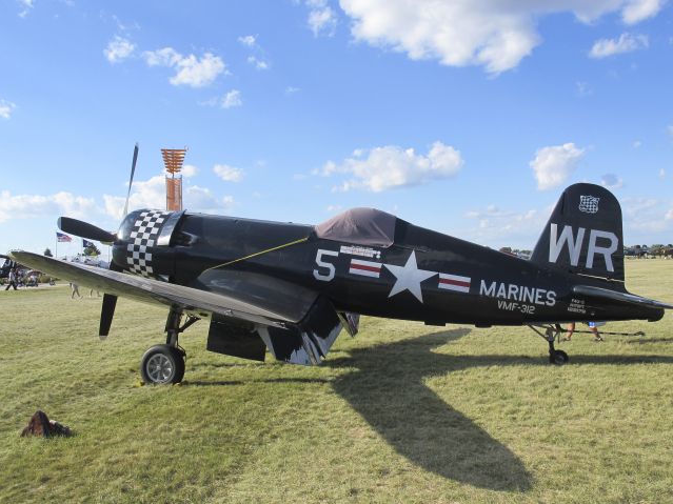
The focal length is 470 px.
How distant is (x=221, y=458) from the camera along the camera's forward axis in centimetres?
377

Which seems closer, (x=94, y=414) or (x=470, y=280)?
(x=94, y=414)

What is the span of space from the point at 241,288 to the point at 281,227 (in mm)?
1151

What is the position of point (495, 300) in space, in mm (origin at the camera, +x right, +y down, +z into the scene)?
(2123, 648, 6260)

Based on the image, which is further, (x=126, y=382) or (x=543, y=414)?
(x=126, y=382)

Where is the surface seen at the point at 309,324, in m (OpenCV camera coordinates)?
(-0.34, 0.90, 5.78)

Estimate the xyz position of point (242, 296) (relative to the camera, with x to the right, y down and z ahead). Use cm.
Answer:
(-121, 57, 606)

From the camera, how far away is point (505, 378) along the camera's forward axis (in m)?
5.82

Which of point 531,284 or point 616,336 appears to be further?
point 616,336

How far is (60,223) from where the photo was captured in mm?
7706

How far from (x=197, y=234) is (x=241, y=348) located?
2245 millimetres

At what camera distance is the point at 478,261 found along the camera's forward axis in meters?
6.36

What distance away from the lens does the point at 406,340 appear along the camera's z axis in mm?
8845

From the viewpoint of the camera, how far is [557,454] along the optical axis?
12.3 feet

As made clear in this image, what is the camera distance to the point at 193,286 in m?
6.65

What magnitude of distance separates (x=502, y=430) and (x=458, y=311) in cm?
223

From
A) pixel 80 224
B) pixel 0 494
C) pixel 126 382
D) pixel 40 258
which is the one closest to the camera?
pixel 0 494

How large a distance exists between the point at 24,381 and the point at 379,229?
499 cm

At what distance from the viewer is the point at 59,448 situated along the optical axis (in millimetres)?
3934

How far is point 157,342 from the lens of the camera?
8519 mm

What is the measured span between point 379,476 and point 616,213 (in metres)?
5.37

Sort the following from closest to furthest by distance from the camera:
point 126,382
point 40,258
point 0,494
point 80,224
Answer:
point 0,494 → point 40,258 → point 126,382 → point 80,224

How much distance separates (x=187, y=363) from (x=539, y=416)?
4.87m
